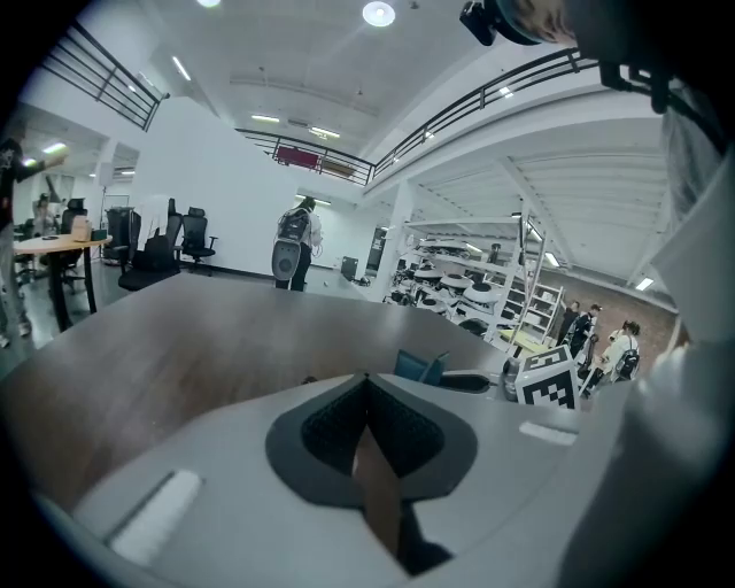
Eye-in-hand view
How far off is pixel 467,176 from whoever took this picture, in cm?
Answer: 226.3cm
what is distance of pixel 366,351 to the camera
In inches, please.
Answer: 14.8in
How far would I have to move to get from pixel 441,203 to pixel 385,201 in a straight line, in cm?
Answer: 157.3cm
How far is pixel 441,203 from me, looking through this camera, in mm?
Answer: 3450mm
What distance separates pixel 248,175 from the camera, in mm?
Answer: 2514mm
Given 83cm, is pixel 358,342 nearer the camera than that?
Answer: yes
